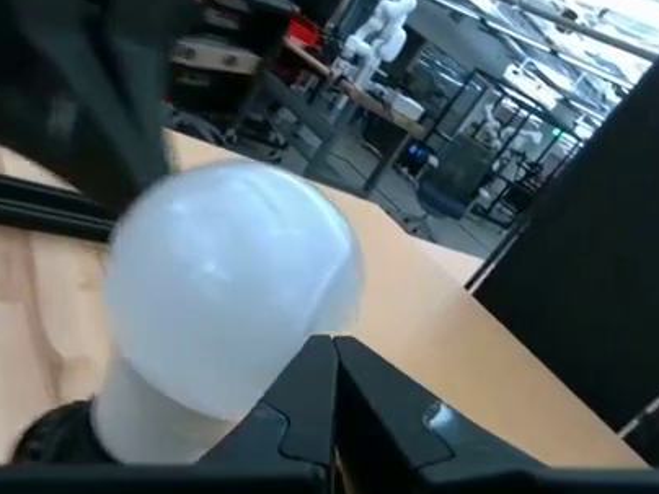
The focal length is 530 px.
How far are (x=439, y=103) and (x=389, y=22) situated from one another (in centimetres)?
260.2

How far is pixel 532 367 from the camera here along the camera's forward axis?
1.065m

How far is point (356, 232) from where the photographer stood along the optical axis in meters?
1.156

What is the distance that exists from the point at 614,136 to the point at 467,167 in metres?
3.879

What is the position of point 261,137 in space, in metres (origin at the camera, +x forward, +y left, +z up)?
(3.725, 0.487, 0.775)

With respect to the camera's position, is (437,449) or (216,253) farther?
(216,253)

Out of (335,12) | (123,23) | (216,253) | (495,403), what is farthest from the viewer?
(335,12)

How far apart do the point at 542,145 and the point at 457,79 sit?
1.084 m

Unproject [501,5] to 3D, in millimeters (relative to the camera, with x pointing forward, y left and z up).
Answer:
(5726, -1784, 2525)

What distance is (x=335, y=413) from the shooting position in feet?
0.250

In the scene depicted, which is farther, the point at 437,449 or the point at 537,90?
the point at 537,90

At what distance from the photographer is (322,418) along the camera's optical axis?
0.068m

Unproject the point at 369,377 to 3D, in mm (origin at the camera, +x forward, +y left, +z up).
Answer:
(82, -6, -20)

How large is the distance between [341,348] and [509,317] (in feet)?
4.029

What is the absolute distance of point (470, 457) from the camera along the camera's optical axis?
0.195 feet

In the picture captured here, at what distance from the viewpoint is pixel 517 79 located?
18.423 ft

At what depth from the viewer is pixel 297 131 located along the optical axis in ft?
12.310

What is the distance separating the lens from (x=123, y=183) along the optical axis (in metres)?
0.144

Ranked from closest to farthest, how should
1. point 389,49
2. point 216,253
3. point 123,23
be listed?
1. point 216,253
2. point 123,23
3. point 389,49

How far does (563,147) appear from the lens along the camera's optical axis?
17.726 feet

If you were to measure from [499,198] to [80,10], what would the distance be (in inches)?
220.80

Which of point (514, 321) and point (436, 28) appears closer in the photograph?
point (514, 321)

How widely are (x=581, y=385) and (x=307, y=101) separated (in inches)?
114.38
